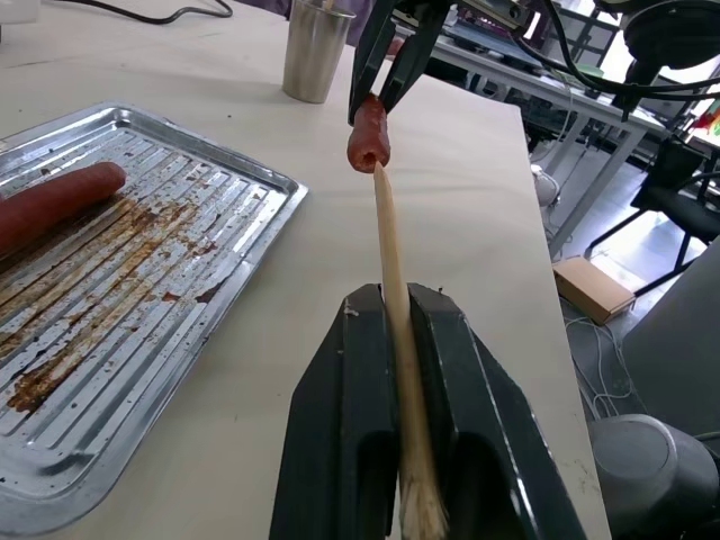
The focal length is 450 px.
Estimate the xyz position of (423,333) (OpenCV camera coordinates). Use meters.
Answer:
(0.011, 0.011, 0.076)

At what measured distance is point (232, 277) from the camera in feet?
0.659

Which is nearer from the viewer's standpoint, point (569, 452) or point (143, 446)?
point (143, 446)

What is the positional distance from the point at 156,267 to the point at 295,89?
30.5 cm

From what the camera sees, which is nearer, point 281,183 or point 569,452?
point 569,452

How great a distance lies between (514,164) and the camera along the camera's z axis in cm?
49.2

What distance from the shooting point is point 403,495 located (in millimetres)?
62

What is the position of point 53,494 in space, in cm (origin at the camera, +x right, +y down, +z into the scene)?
(-8.0, 5.9, 11.6)

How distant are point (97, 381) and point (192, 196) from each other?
0.129 metres

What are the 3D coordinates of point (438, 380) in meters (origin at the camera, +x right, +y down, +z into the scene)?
(0.012, 0.016, 0.066)

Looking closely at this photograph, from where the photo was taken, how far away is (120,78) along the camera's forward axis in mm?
362

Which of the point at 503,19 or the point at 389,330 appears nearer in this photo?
the point at 389,330

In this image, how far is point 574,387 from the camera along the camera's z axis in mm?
230

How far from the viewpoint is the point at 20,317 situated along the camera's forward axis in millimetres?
158

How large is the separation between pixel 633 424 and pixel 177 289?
1.241ft

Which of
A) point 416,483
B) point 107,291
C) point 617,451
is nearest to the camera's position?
point 416,483

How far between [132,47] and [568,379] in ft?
1.536

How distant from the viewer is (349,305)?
81 millimetres

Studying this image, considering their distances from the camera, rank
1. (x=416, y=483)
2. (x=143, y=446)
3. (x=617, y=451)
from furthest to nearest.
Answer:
(x=617, y=451) > (x=143, y=446) > (x=416, y=483)

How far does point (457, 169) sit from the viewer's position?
42.4 cm

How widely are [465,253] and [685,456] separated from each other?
0.241 m

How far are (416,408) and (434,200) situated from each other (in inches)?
11.81

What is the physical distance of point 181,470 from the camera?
0.135 meters
